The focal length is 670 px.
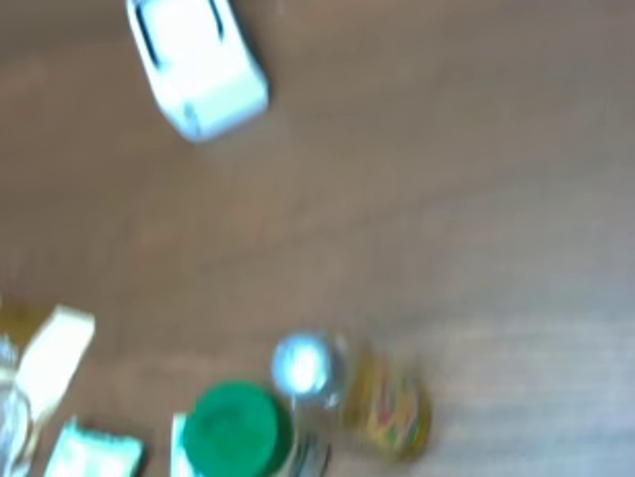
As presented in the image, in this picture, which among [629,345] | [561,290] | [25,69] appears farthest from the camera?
[25,69]

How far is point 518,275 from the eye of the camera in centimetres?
45.4

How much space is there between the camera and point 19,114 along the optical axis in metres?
0.756

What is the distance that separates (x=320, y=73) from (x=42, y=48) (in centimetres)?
37.4

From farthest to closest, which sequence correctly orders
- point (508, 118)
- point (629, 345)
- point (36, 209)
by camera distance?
1. point (36, 209)
2. point (508, 118)
3. point (629, 345)

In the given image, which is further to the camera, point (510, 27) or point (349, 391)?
point (510, 27)

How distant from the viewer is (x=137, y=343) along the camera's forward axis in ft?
1.841

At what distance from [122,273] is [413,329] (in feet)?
0.908

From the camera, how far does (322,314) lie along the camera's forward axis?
502mm

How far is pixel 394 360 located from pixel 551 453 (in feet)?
0.392

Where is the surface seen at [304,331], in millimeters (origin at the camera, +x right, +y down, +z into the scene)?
(-10, 71, 502)

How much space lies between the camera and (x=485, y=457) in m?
0.414

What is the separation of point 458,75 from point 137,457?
388 millimetres

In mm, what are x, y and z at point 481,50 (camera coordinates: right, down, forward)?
(131, -148, 541)

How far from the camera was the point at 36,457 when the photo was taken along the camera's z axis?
555 millimetres

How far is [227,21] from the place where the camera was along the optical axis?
1.864 feet

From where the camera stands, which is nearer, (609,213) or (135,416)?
(609,213)

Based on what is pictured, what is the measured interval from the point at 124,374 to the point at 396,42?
362 mm

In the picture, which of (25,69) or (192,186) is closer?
(192,186)

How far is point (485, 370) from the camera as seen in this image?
436 millimetres

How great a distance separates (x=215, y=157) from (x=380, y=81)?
16.1cm

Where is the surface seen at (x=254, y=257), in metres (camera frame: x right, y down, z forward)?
(-0.051, 0.016, 0.549)

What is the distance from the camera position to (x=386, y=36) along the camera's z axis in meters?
0.586
